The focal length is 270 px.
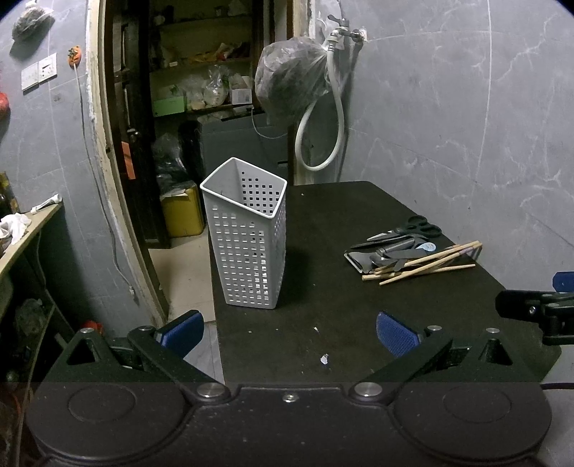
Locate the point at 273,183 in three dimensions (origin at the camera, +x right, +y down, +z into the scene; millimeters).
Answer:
(-24, -94, 365)

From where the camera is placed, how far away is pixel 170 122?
1.688 meters

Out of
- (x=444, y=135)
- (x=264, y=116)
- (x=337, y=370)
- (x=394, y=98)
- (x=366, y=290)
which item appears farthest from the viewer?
(x=264, y=116)

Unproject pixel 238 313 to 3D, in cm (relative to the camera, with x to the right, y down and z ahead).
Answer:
(-7.0, 8.3, 34.9)

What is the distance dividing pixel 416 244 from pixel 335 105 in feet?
1.831

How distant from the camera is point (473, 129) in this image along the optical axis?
14.82 inches

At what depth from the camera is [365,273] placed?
410 millimetres

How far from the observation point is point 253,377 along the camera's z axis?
0.885 feet

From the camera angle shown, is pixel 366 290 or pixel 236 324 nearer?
pixel 236 324

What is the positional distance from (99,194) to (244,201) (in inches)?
28.98

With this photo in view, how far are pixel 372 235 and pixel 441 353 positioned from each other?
1.494 ft

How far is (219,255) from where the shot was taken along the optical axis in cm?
31.1

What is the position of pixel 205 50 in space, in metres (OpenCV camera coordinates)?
(-0.625, -1.465, 1.486)

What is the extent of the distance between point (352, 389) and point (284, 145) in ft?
4.203

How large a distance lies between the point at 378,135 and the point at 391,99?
0.389 feet

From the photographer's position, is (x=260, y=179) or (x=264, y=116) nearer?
(x=260, y=179)

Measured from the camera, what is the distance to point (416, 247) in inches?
18.04

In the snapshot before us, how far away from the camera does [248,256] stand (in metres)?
0.304

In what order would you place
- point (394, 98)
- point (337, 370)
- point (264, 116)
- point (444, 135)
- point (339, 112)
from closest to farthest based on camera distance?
point (337, 370)
point (444, 135)
point (394, 98)
point (339, 112)
point (264, 116)

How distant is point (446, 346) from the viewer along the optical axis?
0.080 metres

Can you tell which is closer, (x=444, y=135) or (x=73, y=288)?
(x=444, y=135)

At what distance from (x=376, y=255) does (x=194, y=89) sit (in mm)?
1933

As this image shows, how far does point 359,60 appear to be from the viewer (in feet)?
2.158
